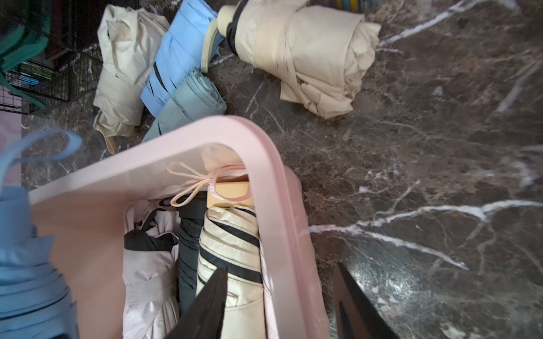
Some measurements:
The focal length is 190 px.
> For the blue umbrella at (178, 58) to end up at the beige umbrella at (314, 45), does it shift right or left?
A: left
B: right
B
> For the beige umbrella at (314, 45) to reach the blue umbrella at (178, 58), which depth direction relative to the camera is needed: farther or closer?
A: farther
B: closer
A
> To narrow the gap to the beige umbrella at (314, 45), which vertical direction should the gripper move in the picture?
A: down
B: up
B
